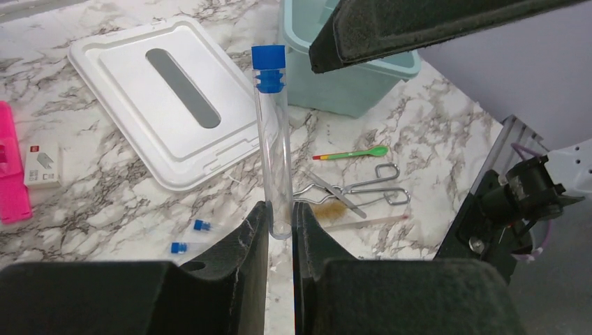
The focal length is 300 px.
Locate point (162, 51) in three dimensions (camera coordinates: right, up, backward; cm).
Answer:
(-21.9, 19.2, -48.0)

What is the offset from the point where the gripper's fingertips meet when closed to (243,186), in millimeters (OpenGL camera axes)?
(-71, -3, -284)

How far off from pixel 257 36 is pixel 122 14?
9.21 inches

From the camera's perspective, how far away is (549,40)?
591 mm

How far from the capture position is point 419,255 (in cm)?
47.4

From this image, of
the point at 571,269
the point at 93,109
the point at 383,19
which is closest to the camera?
the point at 383,19

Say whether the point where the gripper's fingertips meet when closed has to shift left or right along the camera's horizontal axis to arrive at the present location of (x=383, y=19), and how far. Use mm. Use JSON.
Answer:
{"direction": "right", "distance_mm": 32}

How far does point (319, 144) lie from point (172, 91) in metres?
0.244

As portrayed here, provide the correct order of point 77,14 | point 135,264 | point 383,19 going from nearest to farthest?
point 135,264 < point 383,19 < point 77,14

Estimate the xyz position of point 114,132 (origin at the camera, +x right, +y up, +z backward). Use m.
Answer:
(-0.252, 0.052, -0.410)

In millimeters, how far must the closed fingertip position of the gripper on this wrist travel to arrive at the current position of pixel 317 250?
64

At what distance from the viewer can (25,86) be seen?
402 mm

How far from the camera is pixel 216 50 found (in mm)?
514

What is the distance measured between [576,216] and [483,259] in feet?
0.991

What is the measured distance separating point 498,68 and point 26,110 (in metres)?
0.868

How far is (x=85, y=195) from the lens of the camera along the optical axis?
0.363m

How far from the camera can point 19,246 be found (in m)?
0.321

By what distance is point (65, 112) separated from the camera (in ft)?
1.317

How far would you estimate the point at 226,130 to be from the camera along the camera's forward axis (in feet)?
1.471

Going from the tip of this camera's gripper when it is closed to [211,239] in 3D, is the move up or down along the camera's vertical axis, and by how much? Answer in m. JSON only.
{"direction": "down", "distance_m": 0.069}

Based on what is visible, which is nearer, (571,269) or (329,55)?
(329,55)

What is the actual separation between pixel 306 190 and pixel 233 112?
0.164 metres

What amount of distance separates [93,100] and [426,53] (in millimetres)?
724

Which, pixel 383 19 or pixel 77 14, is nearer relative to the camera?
pixel 383 19

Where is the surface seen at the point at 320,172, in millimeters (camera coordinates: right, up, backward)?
(35, -3, -485)

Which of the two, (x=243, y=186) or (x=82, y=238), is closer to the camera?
(x=82, y=238)

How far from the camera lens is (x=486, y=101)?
73.4 cm
